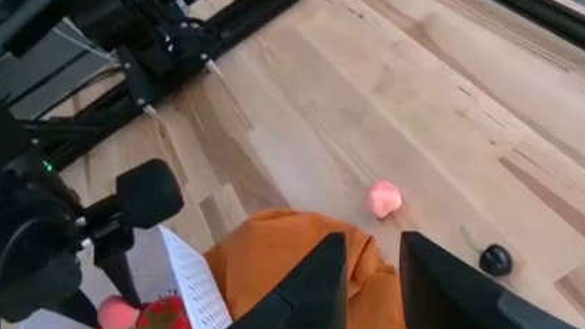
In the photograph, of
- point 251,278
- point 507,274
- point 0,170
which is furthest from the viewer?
point 251,278

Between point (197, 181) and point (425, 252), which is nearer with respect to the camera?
point (425, 252)

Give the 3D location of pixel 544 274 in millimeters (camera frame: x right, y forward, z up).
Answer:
(191, 332, -83)

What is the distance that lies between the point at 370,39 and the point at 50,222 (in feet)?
1.365

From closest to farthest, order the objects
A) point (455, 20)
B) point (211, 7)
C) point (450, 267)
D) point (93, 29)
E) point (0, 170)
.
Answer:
point (450, 267), point (0, 170), point (455, 20), point (93, 29), point (211, 7)

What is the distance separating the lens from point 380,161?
45.9cm

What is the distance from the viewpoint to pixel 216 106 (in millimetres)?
628

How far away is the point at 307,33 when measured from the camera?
632 mm

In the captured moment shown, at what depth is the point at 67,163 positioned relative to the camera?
70.0 cm

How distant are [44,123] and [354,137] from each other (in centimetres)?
43.0

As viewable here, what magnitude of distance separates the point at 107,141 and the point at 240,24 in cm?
25.6

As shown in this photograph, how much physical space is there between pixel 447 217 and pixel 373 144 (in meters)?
0.118

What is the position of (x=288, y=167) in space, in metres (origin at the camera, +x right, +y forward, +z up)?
(-0.002, 0.509, -0.003)

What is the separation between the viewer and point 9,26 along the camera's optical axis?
959 millimetres

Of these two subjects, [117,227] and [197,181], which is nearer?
[117,227]

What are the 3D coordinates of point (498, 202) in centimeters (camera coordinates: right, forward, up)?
(17.6, 37.9, -3.3)

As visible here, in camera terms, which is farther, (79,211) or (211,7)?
(211,7)

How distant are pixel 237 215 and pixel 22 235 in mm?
240

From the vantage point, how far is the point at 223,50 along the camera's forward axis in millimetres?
688

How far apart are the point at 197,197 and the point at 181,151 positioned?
0.282ft

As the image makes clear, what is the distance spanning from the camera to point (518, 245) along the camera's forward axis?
0.352m

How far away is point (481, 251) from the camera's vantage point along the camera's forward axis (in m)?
0.364

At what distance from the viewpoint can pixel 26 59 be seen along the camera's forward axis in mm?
3264
